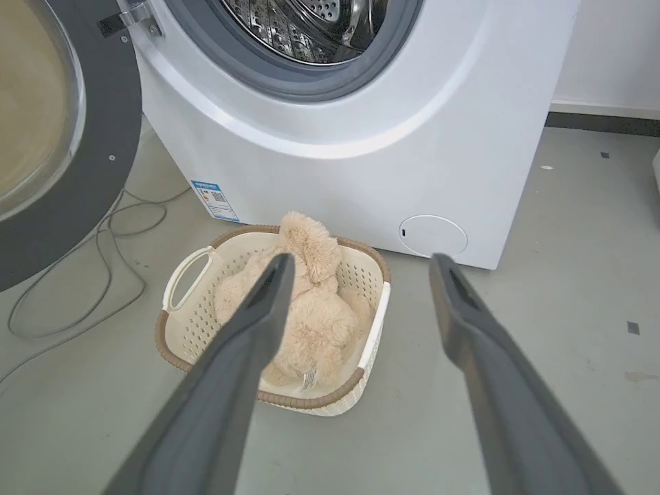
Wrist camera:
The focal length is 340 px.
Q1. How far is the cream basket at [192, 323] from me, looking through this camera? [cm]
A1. 51.2cm

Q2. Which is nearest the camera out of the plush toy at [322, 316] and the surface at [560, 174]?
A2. the plush toy at [322, 316]

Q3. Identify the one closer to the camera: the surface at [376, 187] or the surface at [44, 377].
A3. the surface at [376, 187]

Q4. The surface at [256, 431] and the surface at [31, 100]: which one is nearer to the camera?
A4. the surface at [31, 100]

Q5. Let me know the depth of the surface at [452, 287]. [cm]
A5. 9.8cm

